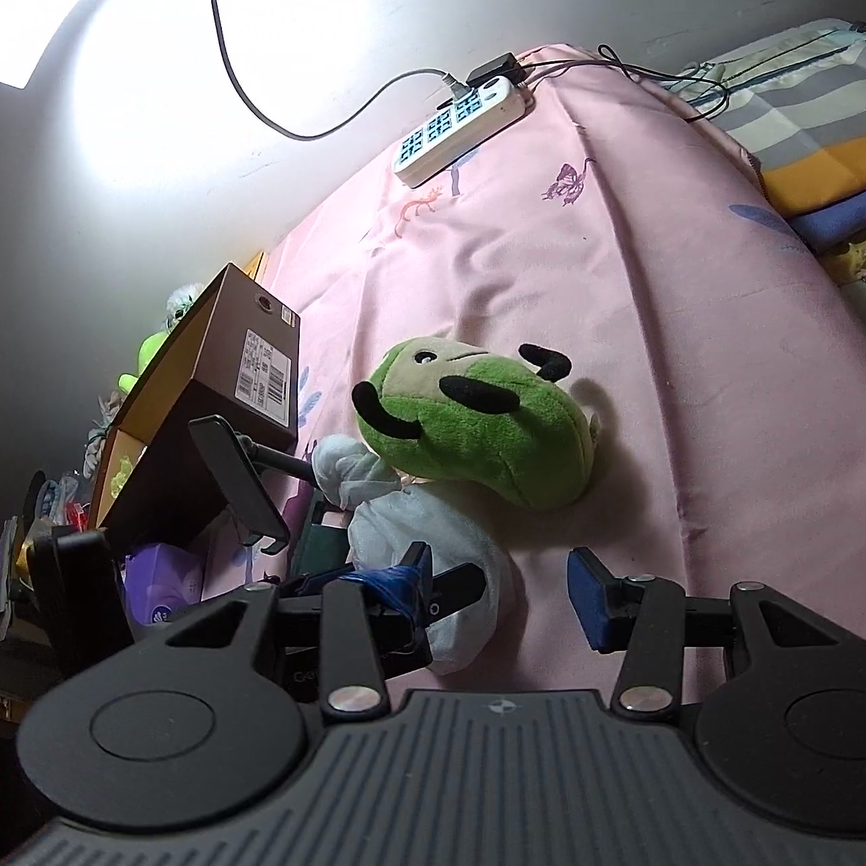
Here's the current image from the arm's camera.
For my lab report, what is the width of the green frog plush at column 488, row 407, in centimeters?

about 6.0 centimeters

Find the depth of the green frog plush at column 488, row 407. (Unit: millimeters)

about 191 millimeters

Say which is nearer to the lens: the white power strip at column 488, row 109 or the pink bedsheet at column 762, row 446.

the pink bedsheet

